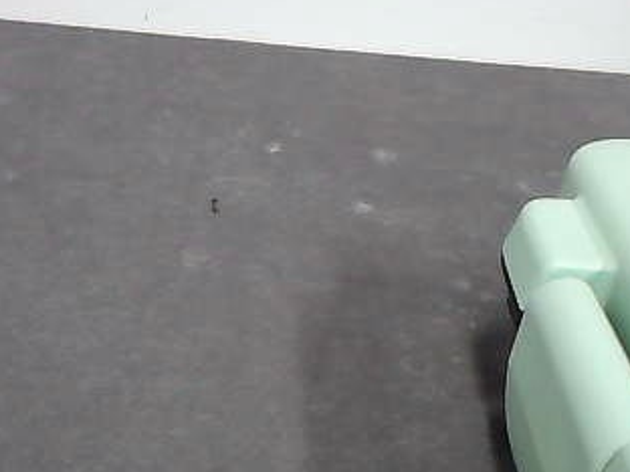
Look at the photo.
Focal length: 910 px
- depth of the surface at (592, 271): 27 centimeters
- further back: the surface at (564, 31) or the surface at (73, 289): the surface at (564, 31)
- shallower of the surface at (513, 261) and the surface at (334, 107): the surface at (513, 261)
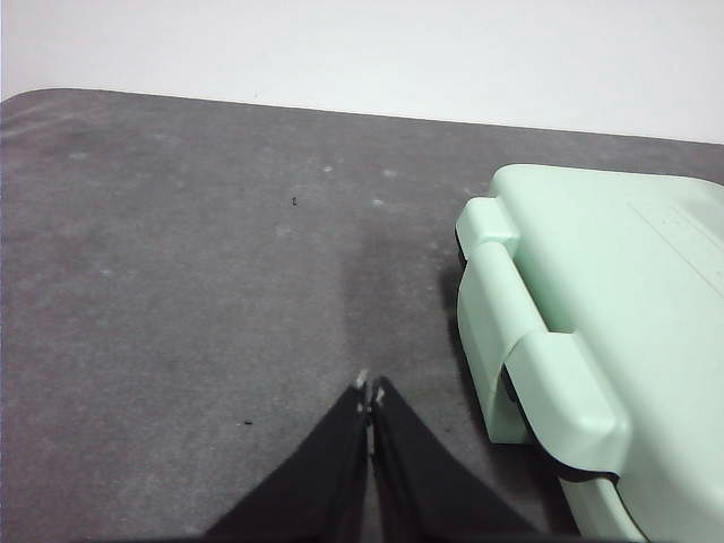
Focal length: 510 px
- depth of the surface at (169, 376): 27 centimeters
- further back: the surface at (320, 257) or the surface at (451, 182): the surface at (451, 182)
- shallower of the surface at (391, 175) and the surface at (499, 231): the surface at (499, 231)
